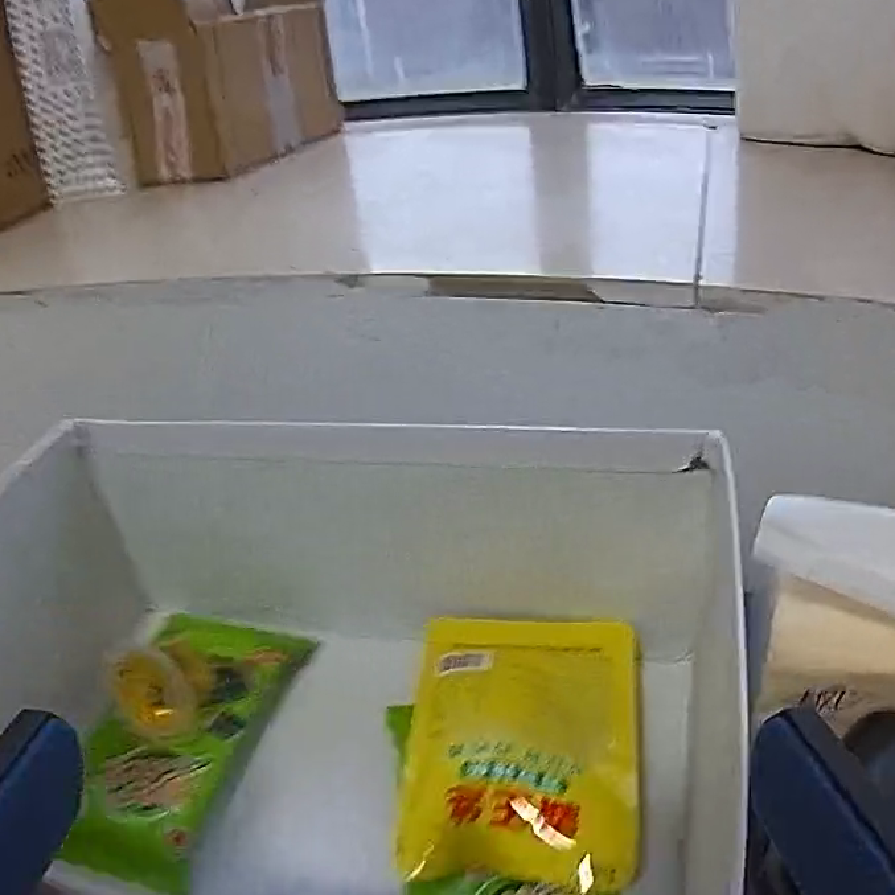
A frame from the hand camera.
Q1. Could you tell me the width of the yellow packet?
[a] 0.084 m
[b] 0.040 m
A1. a

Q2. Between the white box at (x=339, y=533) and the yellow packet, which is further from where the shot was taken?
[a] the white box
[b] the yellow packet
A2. a

